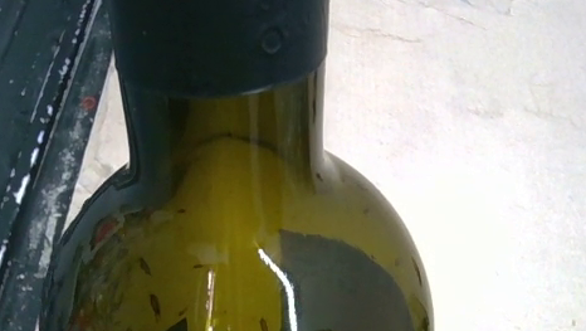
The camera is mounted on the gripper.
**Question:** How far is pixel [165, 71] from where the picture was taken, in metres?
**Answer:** 0.074 metres

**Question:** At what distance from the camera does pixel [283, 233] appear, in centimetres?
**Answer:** 8.2 centimetres

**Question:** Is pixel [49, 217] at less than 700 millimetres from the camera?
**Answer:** Yep

